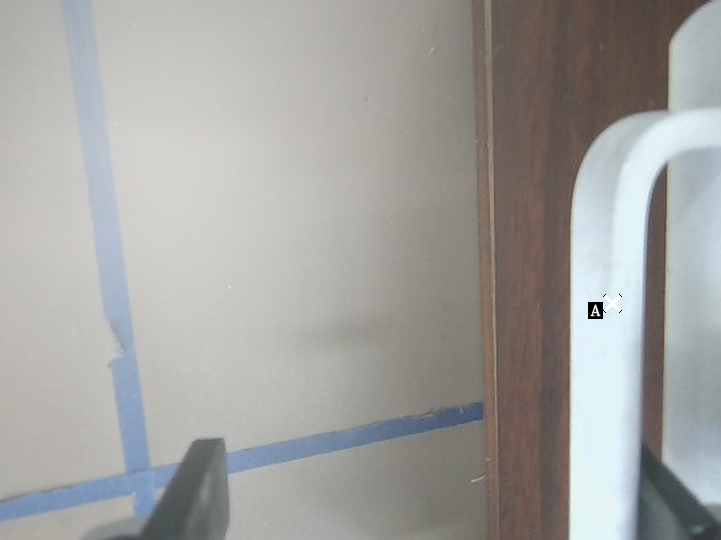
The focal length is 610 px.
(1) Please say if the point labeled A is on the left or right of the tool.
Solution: right
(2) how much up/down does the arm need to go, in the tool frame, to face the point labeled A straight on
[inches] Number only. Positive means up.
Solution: 1.8
